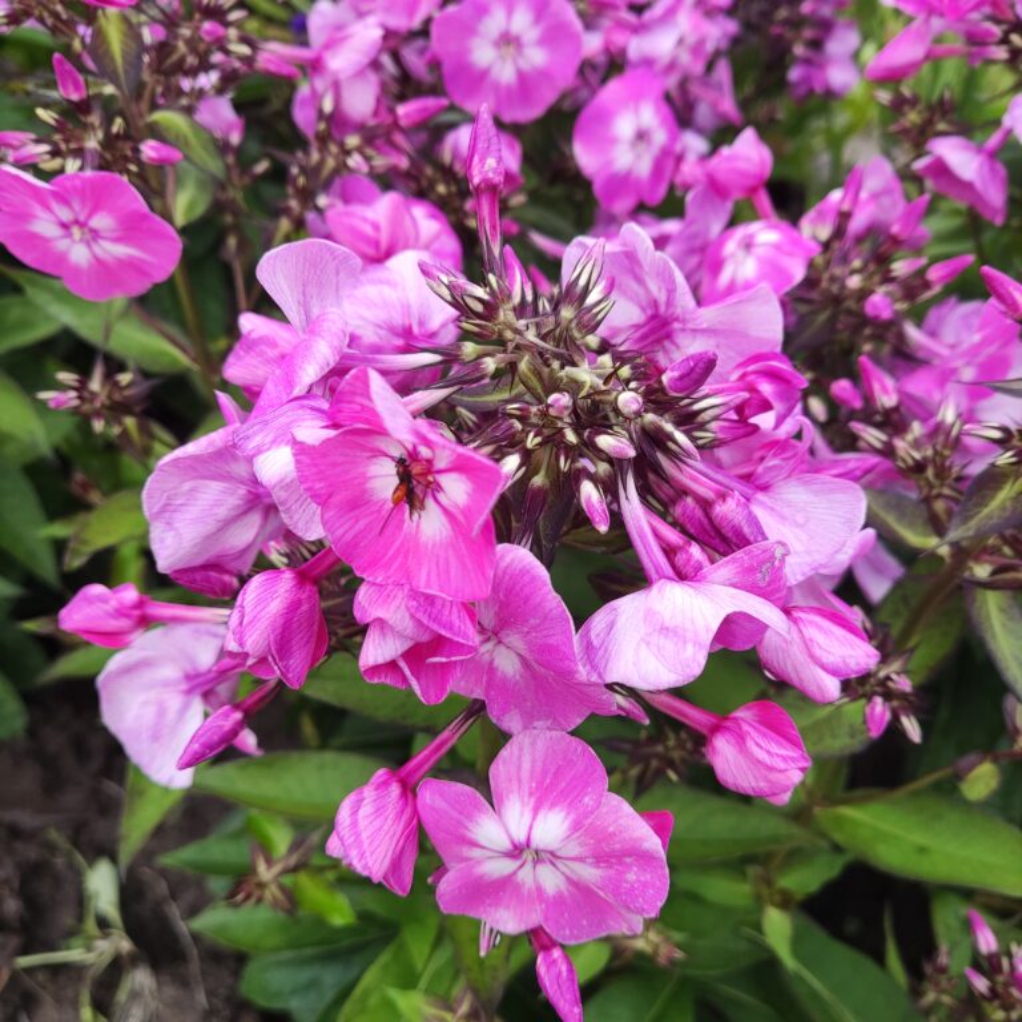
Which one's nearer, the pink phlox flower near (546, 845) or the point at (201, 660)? pink phlox flower near (546, 845)
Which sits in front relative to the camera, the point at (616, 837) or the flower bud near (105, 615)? point at (616, 837)
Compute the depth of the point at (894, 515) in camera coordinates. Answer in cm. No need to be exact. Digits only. 21
